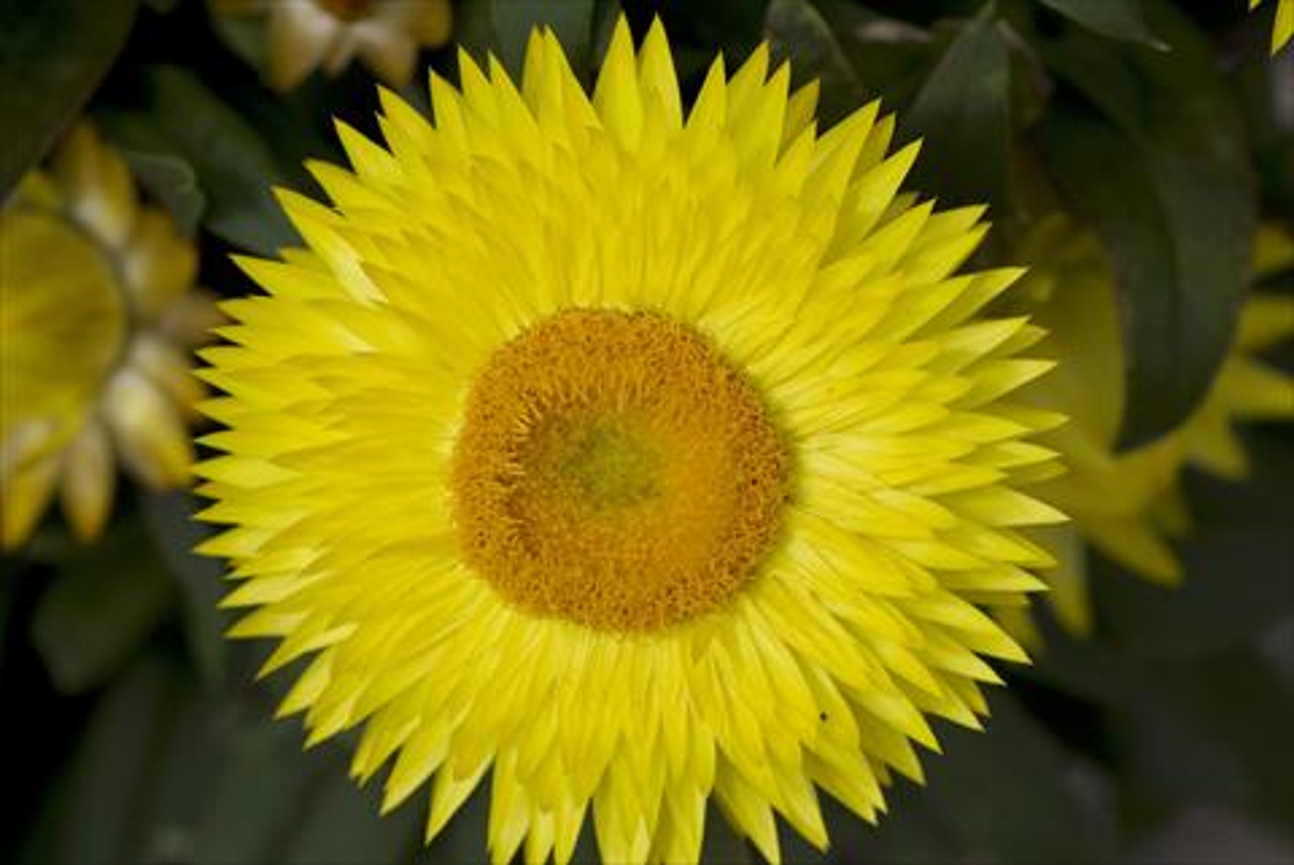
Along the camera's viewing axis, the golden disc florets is 19.0 cm out.
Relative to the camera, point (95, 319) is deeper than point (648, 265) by 3.1 cm.
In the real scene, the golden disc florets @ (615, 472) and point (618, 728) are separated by 1.7 cm, point to point.
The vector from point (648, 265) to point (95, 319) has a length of 5.1 cm.
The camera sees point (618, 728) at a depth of 18.6 cm.
